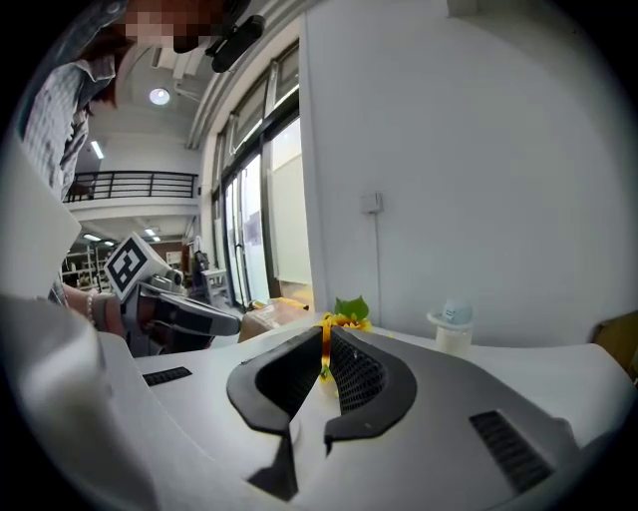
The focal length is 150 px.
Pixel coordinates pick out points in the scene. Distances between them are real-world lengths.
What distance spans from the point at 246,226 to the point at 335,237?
1.898m

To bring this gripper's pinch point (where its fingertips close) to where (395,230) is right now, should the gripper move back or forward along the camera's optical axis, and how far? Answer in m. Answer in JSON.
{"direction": "forward", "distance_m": 0.460}

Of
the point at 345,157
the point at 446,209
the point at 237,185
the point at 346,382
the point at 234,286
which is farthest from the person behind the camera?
the point at 234,286

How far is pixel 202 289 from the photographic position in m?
2.778

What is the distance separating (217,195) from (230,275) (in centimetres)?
186.7

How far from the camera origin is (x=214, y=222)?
3.103 meters

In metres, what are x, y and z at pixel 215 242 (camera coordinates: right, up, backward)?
(-2.617, 0.296, -3.172)

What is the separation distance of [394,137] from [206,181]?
4053mm

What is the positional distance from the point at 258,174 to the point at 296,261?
138.4cm

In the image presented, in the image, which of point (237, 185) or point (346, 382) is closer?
point (346, 382)

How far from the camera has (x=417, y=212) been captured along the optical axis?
50.6cm

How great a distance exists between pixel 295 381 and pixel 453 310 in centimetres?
34.5

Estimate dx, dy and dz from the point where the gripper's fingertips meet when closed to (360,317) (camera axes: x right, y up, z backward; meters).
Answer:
(0.091, -0.096, -0.228)

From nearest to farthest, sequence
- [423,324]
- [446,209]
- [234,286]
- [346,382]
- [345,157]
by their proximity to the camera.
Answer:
[346,382] < [446,209] < [423,324] < [345,157] < [234,286]

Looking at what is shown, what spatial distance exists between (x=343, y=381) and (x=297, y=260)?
4.562ft

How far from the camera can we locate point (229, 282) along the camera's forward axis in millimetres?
2668

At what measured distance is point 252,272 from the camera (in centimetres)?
209.9

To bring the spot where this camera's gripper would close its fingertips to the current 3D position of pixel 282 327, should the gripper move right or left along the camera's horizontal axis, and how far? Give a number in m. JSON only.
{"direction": "left", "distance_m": 0.175}

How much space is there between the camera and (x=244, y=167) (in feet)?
7.056

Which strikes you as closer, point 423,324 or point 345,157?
point 423,324

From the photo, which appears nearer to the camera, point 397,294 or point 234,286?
point 397,294

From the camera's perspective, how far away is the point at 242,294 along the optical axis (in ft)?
7.533

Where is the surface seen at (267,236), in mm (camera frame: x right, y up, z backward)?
(-664, 213, -1691)

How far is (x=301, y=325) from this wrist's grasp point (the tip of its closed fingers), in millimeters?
582

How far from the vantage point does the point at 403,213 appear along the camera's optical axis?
0.539 meters

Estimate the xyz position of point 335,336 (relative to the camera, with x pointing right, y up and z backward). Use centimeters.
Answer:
(0.7, -5.6, -9.4)

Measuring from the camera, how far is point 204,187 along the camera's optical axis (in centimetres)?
282.3
